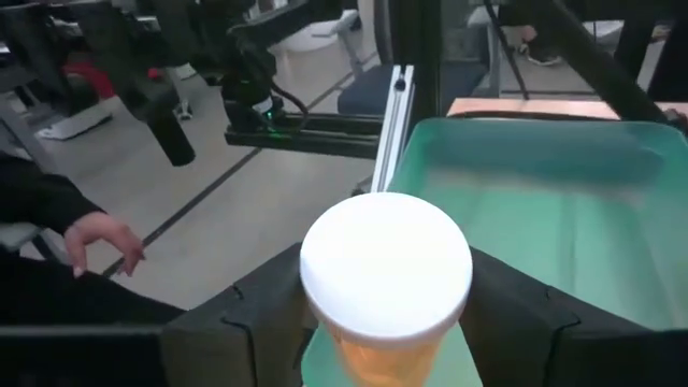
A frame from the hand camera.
depth from camera for the white cap seen at (386, 263)
(in centimetres) Return JSON. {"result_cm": 8.6}
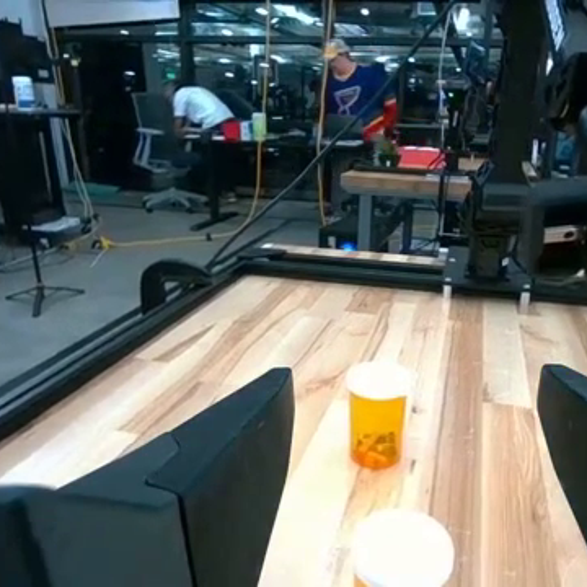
depth from camera for the amber pill bottle seen at (377, 414)
(in centimetres) Return JSON. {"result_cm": 36.7}
